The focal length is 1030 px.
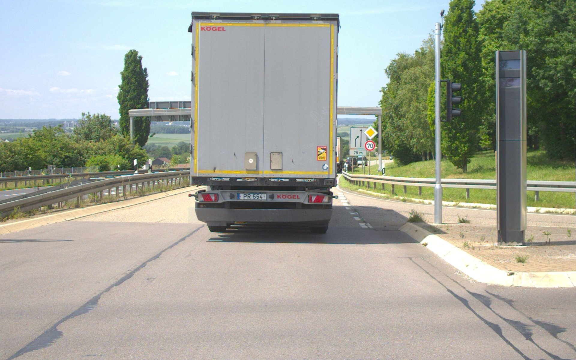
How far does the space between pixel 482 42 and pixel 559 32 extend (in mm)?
6501

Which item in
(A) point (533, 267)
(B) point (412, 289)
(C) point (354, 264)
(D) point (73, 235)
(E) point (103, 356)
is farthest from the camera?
(D) point (73, 235)

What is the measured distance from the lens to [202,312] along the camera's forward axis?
1006 centimetres

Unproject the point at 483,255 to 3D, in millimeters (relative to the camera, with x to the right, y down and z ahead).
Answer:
(2817, 1120, 14645)

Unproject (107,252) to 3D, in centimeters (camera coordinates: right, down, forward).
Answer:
(-275, 117, 1586)

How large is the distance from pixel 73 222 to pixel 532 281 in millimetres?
13561

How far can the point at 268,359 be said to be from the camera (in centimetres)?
778

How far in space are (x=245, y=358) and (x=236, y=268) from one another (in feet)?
20.2

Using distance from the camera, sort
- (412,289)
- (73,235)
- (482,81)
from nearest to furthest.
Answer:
(412,289) → (73,235) → (482,81)

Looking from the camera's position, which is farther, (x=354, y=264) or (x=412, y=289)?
(x=354, y=264)

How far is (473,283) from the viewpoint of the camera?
12.4 m

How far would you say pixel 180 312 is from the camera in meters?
10.1

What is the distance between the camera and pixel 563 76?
153ft

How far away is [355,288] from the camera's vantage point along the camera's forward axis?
11997mm

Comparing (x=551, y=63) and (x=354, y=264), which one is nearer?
(x=354, y=264)

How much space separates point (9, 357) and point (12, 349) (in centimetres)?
33

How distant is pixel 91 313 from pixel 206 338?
6.02 ft

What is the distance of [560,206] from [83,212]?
45.2 feet

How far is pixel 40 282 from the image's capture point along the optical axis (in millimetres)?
12235

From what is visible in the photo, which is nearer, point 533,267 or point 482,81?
point 533,267

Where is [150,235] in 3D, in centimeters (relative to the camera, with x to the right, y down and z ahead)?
(-256, 110, 1945)

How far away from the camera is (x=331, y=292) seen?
11540 millimetres

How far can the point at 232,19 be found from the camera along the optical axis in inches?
680
